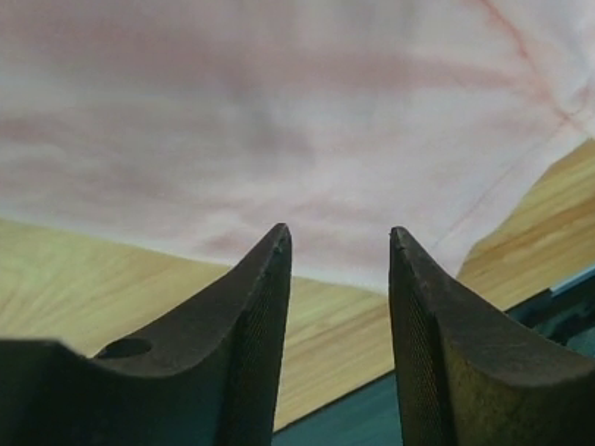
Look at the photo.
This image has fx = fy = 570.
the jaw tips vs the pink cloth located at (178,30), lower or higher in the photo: lower
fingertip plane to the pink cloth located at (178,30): 0.026 metres
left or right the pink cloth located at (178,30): left
